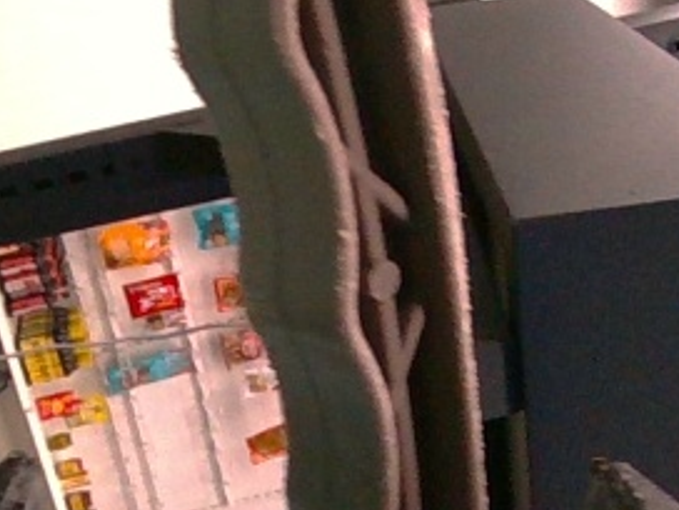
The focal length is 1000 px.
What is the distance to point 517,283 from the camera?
328 mm

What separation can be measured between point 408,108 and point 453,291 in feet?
0.049

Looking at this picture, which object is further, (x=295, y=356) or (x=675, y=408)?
(x=675, y=408)

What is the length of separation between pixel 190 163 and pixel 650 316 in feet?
1.358

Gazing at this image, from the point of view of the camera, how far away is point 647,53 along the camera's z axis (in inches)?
19.37

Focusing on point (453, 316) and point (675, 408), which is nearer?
point (453, 316)

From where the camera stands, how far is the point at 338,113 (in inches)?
2.94

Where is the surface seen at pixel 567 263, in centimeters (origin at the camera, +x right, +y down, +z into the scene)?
(7.2, 0.3, 32.6)

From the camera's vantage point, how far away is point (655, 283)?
0.331 metres

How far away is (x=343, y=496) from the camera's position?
3.20 inches

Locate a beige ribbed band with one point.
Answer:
(283, 171)

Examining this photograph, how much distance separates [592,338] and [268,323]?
272 mm

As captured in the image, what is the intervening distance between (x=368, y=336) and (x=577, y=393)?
279 mm

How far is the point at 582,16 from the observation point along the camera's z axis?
0.580m

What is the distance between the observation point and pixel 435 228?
80 millimetres

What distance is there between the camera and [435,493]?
8.4 centimetres

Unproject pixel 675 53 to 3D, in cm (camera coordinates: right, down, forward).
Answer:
(24.4, -14.7, 76.3)
